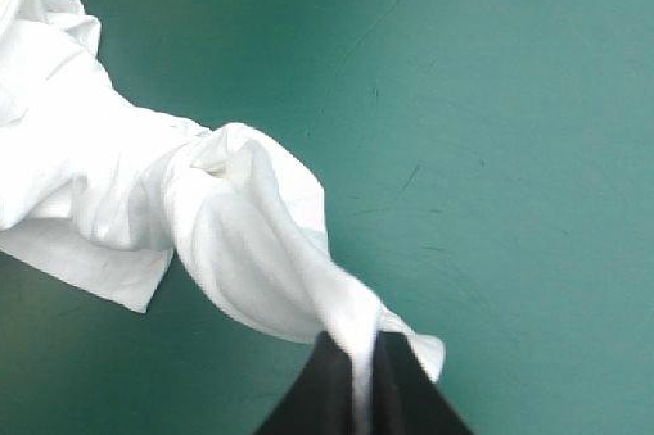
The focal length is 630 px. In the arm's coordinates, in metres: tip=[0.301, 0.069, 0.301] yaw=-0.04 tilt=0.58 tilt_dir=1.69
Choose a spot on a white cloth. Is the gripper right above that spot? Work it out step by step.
White cloth: at (86, 182)
Going straight down, the gripper lands at: (396, 358)
Gap right in the picture: about -0.133 m
Gap up in the picture: about 0.074 m
Picture right, in the arm's axes = (cos(yaw), sin(yaw)) = (cos(-0.04), sin(-0.04)) = (0.999, -0.040)
Picture up, in the arm's axes = (-sin(yaw), cos(yaw)) = (0.040, 0.999)
Move = gap right * picture right + gap up * picture up = -0.133 * (0.999, -0.040) + 0.074 * (0.040, 0.999) = (-0.130, 0.079) m
New position = tip + move = (0.301, 0.069) + (-0.130, 0.079) = (0.171, 0.148) m
Distance to move = sqrt((-0.130)^2 + 0.079^2) = 0.152 m
Lined up (within 0.02 m)? 0.152 >= 0.02, so no
